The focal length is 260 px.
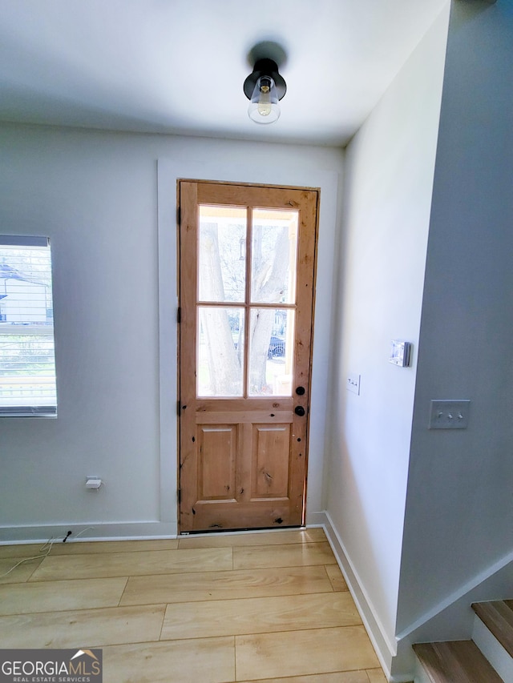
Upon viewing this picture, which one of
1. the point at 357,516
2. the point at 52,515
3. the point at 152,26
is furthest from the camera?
the point at 52,515

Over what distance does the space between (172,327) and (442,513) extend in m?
1.57

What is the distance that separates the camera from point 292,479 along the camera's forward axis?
178 cm

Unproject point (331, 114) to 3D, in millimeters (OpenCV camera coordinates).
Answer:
(390, -1181, 1379)

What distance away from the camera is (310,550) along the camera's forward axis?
1632 millimetres

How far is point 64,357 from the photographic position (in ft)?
5.24

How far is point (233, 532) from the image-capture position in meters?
1.74

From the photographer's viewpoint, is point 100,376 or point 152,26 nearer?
point 152,26

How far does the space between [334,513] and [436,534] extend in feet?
2.55

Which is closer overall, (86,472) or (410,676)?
(410,676)

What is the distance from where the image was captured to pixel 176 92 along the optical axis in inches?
49.7

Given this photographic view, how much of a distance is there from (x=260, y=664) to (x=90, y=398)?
152 centimetres

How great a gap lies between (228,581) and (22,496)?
53.2 inches

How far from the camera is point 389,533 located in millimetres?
1107

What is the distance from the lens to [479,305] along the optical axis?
38.1 inches

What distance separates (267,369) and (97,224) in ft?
4.38

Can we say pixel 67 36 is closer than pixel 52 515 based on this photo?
Yes

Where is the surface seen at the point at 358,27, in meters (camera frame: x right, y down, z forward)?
(0.37, -1.14, 0.96)

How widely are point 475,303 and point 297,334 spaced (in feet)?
2.99

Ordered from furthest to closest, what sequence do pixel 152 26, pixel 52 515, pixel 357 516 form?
pixel 52 515
pixel 357 516
pixel 152 26

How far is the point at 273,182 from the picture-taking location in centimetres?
160

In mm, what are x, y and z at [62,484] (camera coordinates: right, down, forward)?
(-1210, 893, 1649)

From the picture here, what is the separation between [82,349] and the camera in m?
1.61
